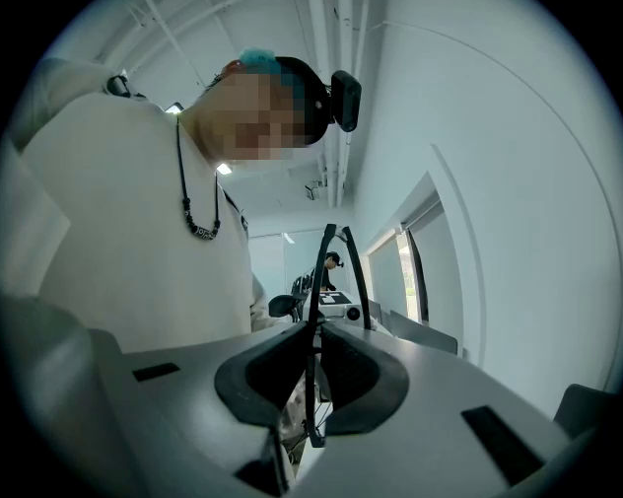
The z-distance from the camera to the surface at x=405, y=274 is 1.32 m.
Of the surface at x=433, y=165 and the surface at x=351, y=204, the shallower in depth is the surface at x=433, y=165.
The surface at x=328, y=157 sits 1.70 m from the camera.
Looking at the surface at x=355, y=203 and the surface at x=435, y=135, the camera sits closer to the surface at x=435, y=135.
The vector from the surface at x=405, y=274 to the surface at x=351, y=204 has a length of 1.77 m.
